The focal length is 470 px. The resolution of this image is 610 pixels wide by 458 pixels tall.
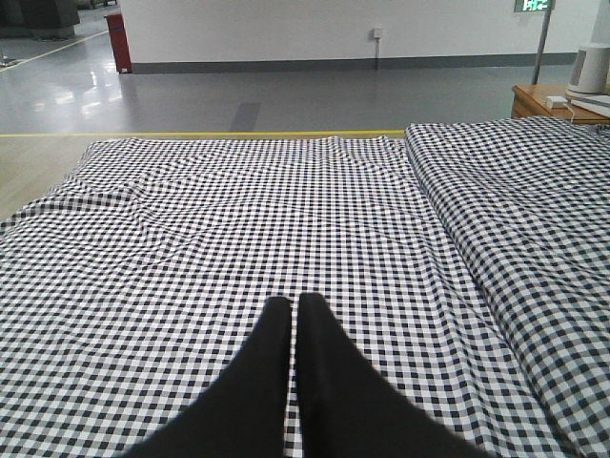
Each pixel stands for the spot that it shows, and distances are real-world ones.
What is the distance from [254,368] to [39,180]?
9.307 feet

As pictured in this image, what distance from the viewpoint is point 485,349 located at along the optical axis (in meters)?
0.700

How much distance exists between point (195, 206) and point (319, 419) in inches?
43.17

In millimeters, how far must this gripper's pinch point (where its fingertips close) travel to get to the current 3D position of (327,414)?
53

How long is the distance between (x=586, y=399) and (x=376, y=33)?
431.4 centimetres

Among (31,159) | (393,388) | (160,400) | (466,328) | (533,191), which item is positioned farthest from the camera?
(31,159)

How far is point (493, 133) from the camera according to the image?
1286 millimetres

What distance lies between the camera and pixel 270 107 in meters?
3.616

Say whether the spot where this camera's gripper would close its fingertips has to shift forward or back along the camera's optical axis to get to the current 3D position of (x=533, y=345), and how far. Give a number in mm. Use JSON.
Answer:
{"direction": "forward", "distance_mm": 522}

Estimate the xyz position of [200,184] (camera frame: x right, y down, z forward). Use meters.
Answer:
(-0.249, -0.065, 1.242)

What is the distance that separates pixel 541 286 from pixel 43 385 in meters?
0.735

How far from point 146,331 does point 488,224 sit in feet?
2.080

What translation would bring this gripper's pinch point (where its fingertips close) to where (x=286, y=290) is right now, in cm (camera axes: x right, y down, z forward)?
(-1.6, 11.6, 72.5)

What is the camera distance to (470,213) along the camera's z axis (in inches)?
36.84

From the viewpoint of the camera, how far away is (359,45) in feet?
14.752

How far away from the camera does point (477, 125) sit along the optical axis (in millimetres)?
1357

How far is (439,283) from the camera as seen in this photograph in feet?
2.703

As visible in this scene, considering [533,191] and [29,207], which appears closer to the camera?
[533,191]

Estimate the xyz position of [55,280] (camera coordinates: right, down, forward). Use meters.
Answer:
(-0.452, 0.134, 0.896)

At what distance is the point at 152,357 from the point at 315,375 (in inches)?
27.40

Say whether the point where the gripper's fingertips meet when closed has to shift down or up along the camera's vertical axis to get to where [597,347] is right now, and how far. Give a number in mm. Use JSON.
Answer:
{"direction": "down", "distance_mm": 141}

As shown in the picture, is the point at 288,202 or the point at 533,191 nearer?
the point at 533,191

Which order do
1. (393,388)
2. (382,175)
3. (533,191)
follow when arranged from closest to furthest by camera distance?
(393,388) < (533,191) < (382,175)

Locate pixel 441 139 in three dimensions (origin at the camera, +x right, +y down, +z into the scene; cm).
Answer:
(40.5, -19.2, 130.6)

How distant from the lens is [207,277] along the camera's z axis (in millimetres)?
886

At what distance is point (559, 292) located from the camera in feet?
2.259

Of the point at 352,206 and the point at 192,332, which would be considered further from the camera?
the point at 352,206
